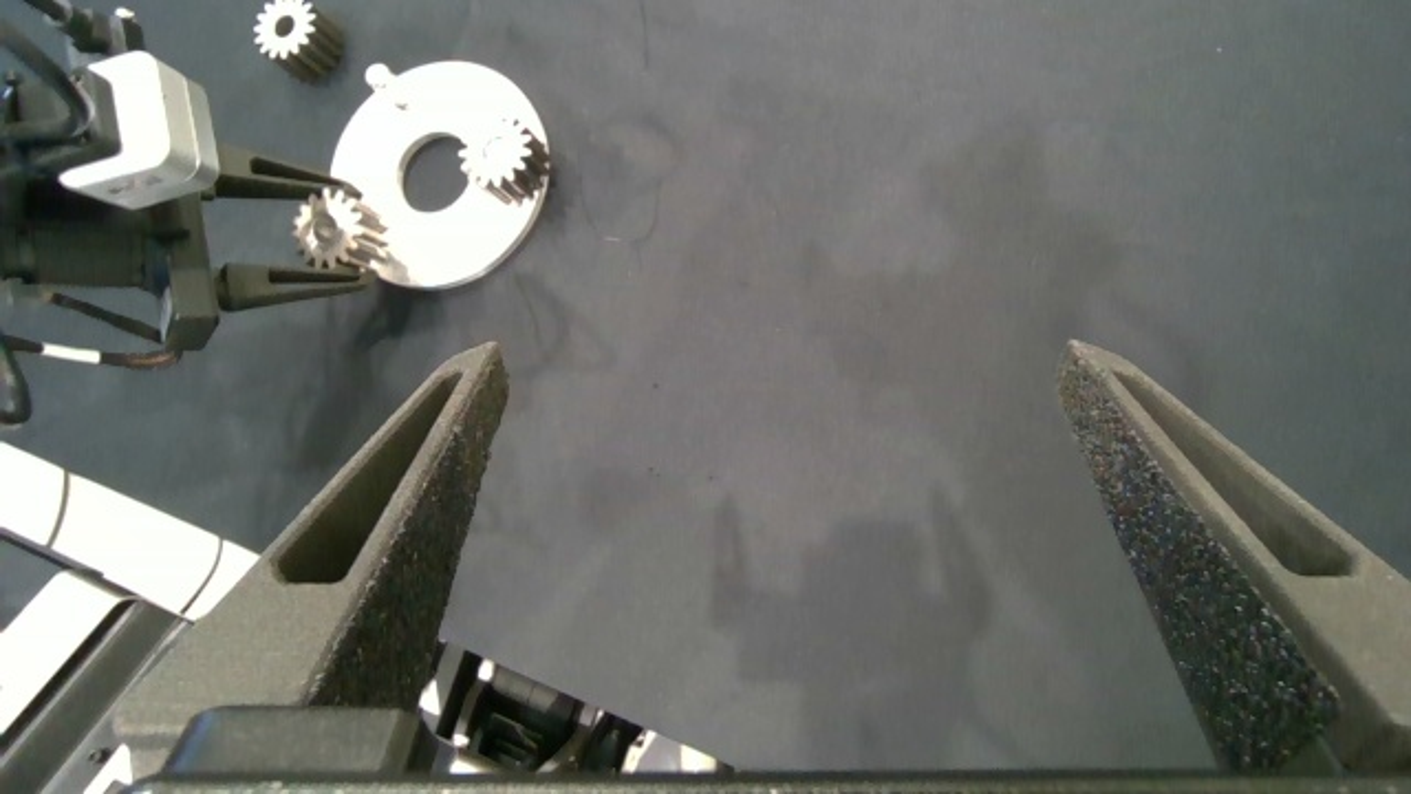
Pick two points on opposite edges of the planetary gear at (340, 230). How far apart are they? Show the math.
Real span: about 4.0 cm
Opposite edges: (340, 190), (340, 263)
Span in pixels = 263 - 190 = 73 px
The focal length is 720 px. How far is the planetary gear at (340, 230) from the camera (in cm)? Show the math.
Depth = focal length * real span / span in pixels = 720 * 4.0 / 73 = 39.5 cm
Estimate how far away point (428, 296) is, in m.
0.41
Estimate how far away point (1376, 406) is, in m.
0.32
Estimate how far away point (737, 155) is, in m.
0.39
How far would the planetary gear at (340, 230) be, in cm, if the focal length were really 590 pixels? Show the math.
Depth = focal length * real span / span in pixels = 590 * 4.0 / 73 = 32.3 cm
